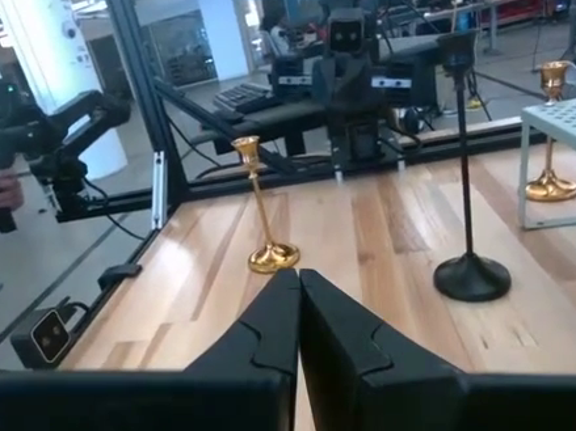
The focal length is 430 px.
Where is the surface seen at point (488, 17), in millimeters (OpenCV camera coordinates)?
(2358, -2342, 5183)

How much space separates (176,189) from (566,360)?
655 millimetres

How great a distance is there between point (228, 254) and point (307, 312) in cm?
51.0

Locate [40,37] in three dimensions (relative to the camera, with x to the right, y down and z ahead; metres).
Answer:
(-2.080, -1.496, 3.405)

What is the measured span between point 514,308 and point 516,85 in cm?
428.1

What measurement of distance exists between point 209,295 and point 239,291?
0.122ft

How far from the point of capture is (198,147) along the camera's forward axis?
2.869 feet

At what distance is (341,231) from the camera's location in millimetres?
586

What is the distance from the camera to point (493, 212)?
550 mm

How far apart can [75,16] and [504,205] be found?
4.051 m

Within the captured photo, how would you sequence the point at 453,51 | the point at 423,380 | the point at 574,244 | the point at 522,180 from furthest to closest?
the point at 522,180 → the point at 574,244 → the point at 453,51 → the point at 423,380

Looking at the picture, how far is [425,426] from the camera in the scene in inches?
1.65

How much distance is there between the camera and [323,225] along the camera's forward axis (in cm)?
61.0

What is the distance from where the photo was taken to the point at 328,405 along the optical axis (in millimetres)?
75

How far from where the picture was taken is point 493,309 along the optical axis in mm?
392

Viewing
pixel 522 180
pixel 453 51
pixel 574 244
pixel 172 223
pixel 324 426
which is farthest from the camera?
pixel 172 223

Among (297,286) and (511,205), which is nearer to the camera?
(297,286)

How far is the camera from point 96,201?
2.859 ft

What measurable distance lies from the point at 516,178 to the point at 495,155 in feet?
0.352

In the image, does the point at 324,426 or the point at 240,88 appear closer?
the point at 324,426

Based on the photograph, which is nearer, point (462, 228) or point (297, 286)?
point (297, 286)

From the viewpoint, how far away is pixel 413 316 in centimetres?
40.4

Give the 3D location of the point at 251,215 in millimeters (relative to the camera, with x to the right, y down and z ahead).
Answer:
(-62, 0, 697)
